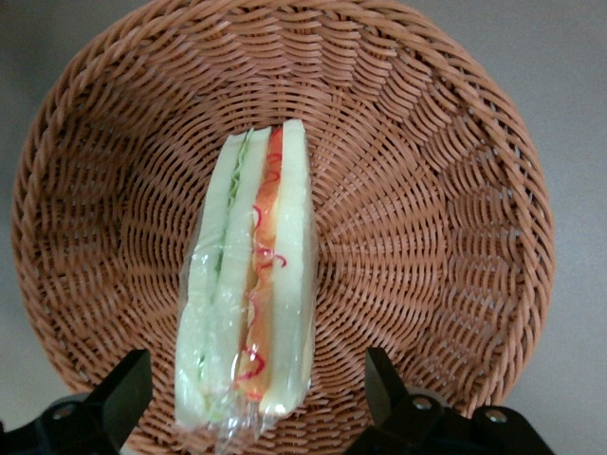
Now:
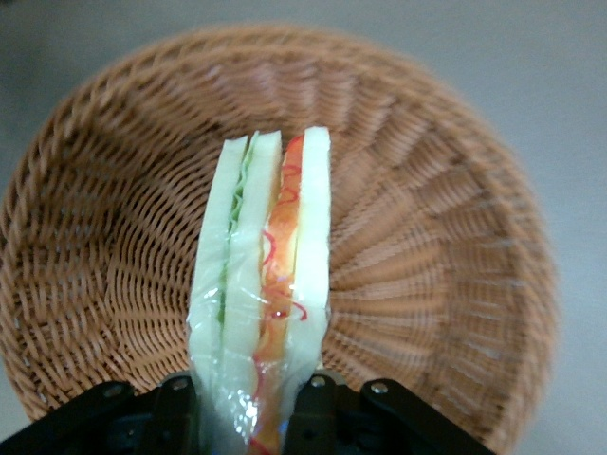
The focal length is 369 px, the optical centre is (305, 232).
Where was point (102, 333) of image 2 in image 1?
[117, 287]
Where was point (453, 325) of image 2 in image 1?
[453, 280]
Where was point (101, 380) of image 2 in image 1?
[116, 333]
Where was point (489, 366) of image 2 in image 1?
[486, 315]
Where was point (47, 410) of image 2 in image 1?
[68, 357]
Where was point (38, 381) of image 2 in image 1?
[58, 328]
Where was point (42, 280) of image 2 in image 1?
[59, 232]
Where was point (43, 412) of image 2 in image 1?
[63, 358]
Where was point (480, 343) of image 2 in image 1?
[480, 295]
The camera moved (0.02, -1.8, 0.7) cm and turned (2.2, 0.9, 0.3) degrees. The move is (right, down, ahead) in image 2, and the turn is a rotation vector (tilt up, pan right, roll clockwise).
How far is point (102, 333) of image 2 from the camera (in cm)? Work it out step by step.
Same point in image 1: (117, 287)
Lens distortion: small
Without the rotation = (117, 287) rotated by (-2.2, -0.9, -0.3) degrees = (109, 303)
Shift in y = 303 - 333 = -30 px
Pixels from centre = 303 - 232 = 71 px
Depth = (focal length * move down - pixels from centre * move ahead) / shift = (369 * (-1.8) - 71 * 0.7) / (-30) = (-664.2 - 49.7) / (-30) = -713.9 / (-30) = 23.8 cm
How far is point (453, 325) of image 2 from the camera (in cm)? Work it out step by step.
Same point in image 1: (453, 280)
Lens distortion: small
Without the rotation = (453, 280) rotated by (-2.2, -0.9, -0.3) degrees = (447, 293)
Shift in y = 293 - 325 = -32 px
Pixels from centre = 293 - 232 = 61 px
Depth = (focal length * move down - pixels from centre * move ahead) / shift = (369 * (-1.8) - 61 * 0.7) / (-32) = (-664.2 - 42.7) / (-32) = -706.9 / (-32) = 22.1 cm
